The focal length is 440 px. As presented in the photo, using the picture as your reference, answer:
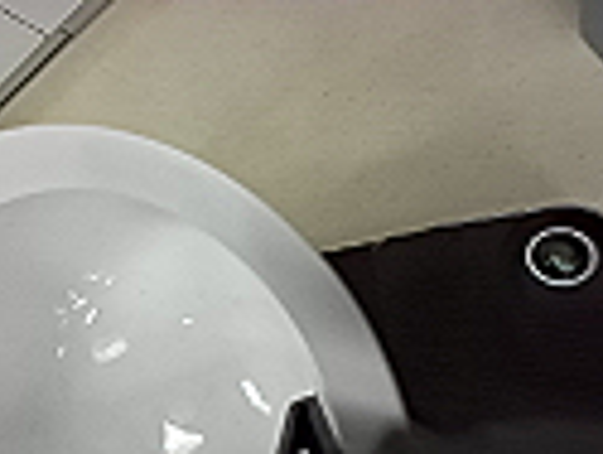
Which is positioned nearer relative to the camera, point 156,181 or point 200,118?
point 156,181

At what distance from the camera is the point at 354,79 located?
893mm

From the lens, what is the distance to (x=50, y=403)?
0.585ft

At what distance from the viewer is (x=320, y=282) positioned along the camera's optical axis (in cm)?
16.4

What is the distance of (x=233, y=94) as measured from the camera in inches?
39.82

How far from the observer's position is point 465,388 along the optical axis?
1.335 feet

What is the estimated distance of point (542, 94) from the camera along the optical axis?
735mm

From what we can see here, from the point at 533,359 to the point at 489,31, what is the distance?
2.111ft

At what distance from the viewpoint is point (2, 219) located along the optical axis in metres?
0.184

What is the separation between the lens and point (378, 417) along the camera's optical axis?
0.550 ft

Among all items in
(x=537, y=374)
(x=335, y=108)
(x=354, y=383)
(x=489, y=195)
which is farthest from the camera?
(x=335, y=108)

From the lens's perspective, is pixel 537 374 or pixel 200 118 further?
pixel 200 118

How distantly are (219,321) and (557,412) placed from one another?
32.5cm

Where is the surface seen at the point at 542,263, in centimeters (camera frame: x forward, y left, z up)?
(40.6, -21.6, -3.3)

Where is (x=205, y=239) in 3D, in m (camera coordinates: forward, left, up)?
(0.195, 0.044, -0.005)

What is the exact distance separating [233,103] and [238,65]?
10.2cm

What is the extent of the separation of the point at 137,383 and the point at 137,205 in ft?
0.256

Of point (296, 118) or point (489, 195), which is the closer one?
point (489, 195)

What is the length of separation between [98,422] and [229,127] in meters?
0.876

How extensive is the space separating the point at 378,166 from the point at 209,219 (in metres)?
0.680

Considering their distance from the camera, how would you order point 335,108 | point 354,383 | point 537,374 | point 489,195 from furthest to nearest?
point 335,108
point 489,195
point 537,374
point 354,383

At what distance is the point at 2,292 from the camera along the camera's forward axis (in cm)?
18.6

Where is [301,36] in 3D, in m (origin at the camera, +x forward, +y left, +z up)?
(0.978, 0.001, 0.428)
